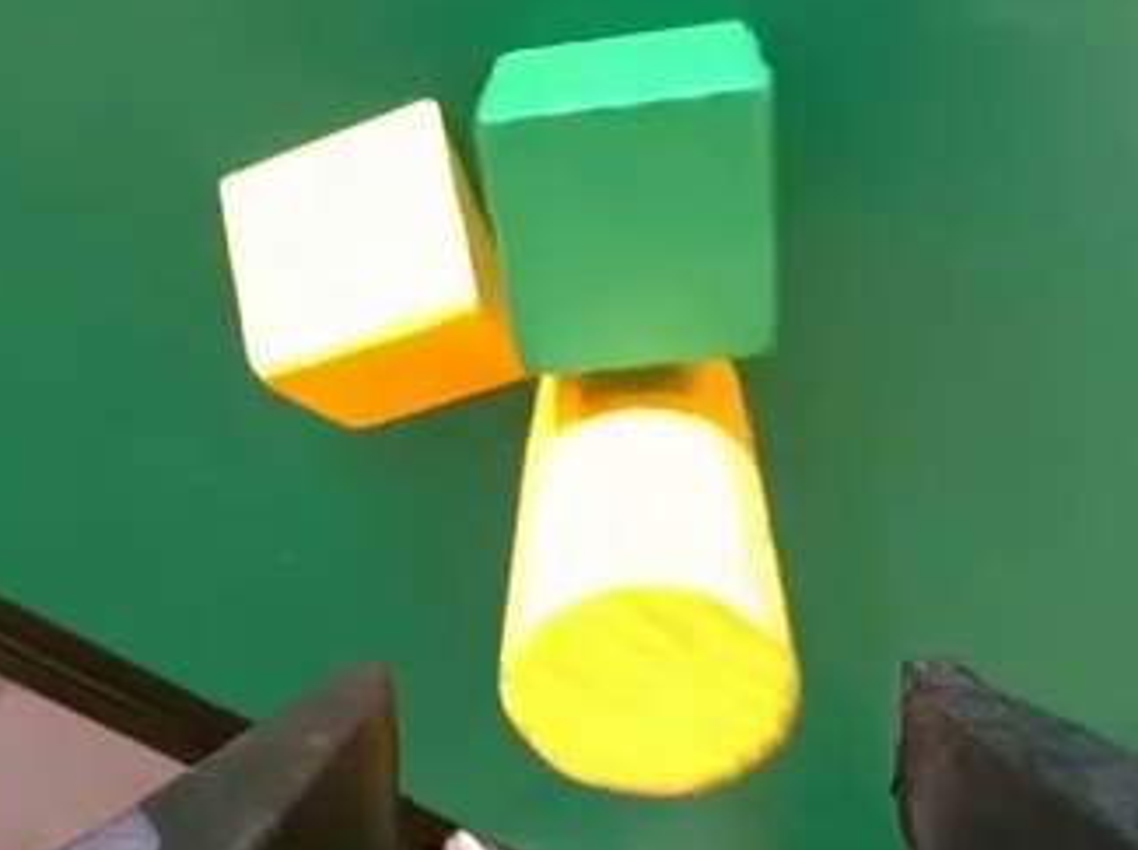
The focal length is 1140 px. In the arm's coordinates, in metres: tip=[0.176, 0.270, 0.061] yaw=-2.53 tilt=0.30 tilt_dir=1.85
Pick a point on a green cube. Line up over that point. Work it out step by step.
Green cube: at (625, 194)
Spot straight below the gripper: (659, 625)
Error right in the picture ≈ -0.007 m
Error up in the picture ≈ 0.034 m
Picture right, in the arm's axes = (cos(yaw), sin(yaw)) = (cos(-2.53), sin(-2.53)) = (-0.819, -0.574)
Picture up, in the arm's axes = (-sin(yaw), cos(yaw)) = (0.574, -0.819)
Move = error right × picture right + error up × picture up = -0.007 × (-0.819, -0.574) + 0.034 × (0.574, -0.819) = (0.025, -0.024) m
New position = tip + move = (0.176, 0.270) + (0.025, -0.024) = (0.201, 0.246) m
Distance to move = √(0.025² + (-0.024)²) = 0.035 m
Lined up before moving (within 0.02 m)? 0.035 ≥ 0.02, so no
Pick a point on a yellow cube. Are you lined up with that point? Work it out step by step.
Yellow cube: at (358, 264)
Spot straight below the gripper: (659, 625)
Error right in the picture ≈ -0.041 m
Error up in the picture ≈ 0.019 m
Picture right, in the arm's axes = (cos(yaw), sin(yaw)) = (cos(-2.53), sin(-2.53)) = (-0.819, -0.574)
Picture up, in the arm's axes = (-sin(yaw), cos(yaw)) = (0.574, -0.819)
Move = error right × picture right + error up × picture up = -0.041 × (-0.819, -0.574) + 0.019 × (0.574, -0.819) = (0.044, 0.008) m
New position = tip + move = (0.176, 0.270) + (0.044, 0.008) = (0.220, 0.278) m
Distance to move = √(0.044² + 0.008²) = 0.045 m
Lined up (within 0.02 m)? 0.045 ≥ 0.02, so no
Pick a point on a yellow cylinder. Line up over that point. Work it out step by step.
Yellow cylinder: at (639, 578)
Spot straight below the gripper: (659, 625)
Error right in the picture ≈ -0.002 m
Error up in the picture ≈ 0.005 m
Picture right, in the arm's axes = (cos(yaw), sin(yaw)) = (cos(-2.53), sin(-2.53)) = (-0.819, -0.574)
Picture up, in the arm's axes = (-sin(yaw), cos(yaw)) = (0.574, -0.819)
Move = error right × picture right + error up × picture up = -0.002 × (-0.819, -0.574) + 0.005 × (0.574, -0.819) = (0.005, -0.003) m
New position = tip + move = (0.176, 0.270) + (0.005, -0.003) = (0.181, 0.267) m
Distance to move = √(0.005² + (-0.003)²) = 0.006 m
Lined up before moving (within 0.02 m)? 0.006 < 0.02, so yes
